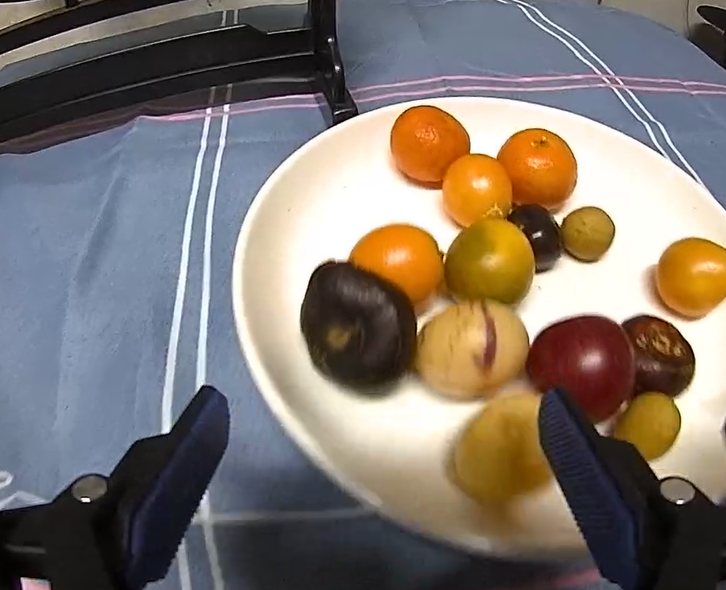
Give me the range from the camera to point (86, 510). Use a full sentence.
The image puts point (86, 510) at a depth of 2.6 in.

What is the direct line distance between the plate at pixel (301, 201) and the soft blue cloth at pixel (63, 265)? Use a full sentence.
The distance of the plate at pixel (301, 201) from the soft blue cloth at pixel (63, 265) is about 5.4 in.

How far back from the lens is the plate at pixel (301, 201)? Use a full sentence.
The distance from the camera to the plate at pixel (301, 201) is 9.1 in.

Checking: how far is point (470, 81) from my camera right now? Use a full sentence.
Measured from the camera, point (470, 81) is 13.0 in away.

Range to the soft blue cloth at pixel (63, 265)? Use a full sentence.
As far as I can tell, the soft blue cloth at pixel (63, 265) is 9.0 in from the camera.

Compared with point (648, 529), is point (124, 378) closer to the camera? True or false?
false

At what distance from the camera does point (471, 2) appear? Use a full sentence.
Relative to the camera, point (471, 2) sits at a depth of 17.0 in.

